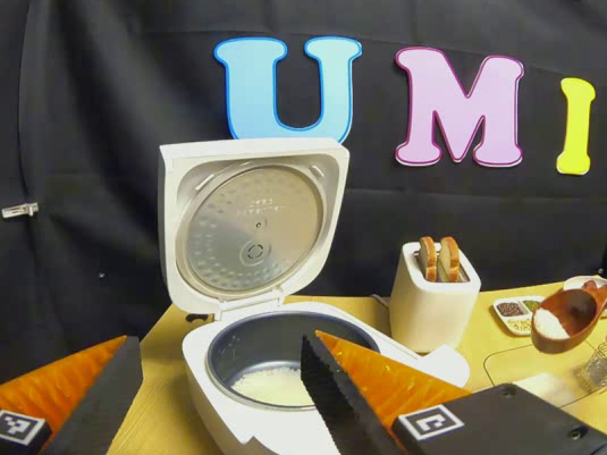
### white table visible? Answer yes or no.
no

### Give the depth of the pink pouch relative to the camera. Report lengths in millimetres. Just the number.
not in this picture

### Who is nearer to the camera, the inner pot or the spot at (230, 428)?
spot at (230, 428)

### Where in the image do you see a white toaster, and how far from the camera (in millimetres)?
(435, 302), 564 mm

